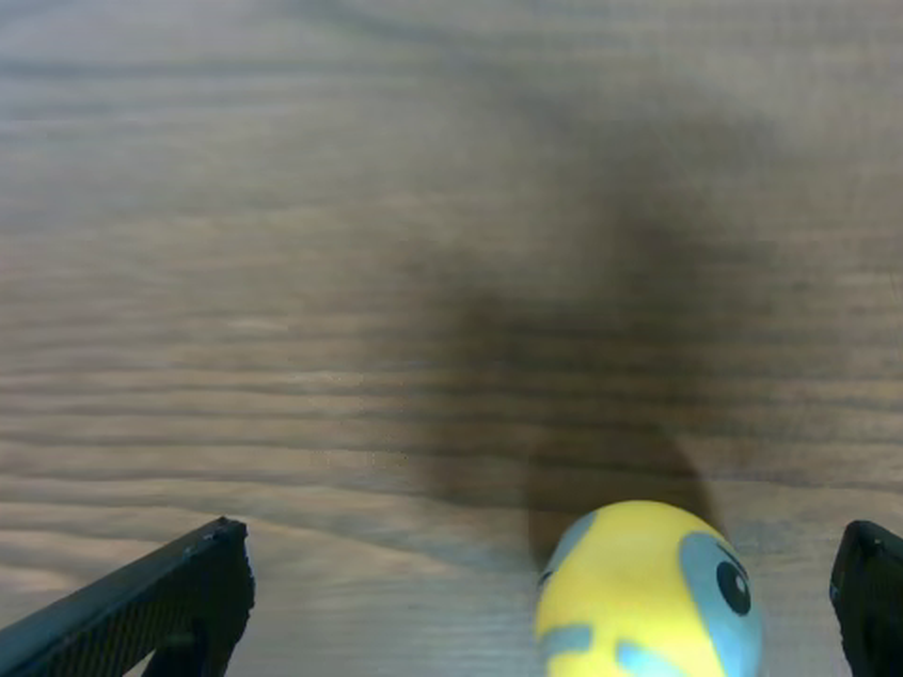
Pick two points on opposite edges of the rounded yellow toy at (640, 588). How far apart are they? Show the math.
True span ≈ 5.1 cm
Endpoints: (540, 588), (749, 588)
Apparent span = 749 − 540 = 209 px
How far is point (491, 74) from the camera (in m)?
0.26
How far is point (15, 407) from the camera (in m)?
0.24
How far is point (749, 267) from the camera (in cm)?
22.3
